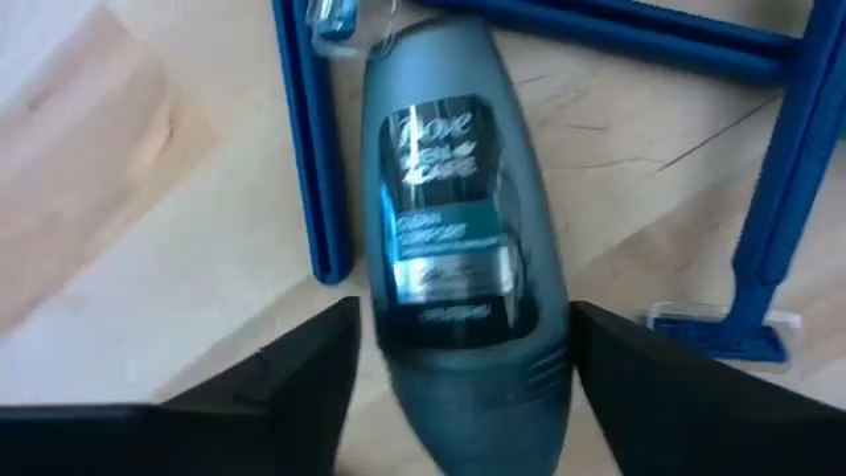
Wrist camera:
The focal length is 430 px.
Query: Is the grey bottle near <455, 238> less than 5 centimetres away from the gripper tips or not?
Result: yes
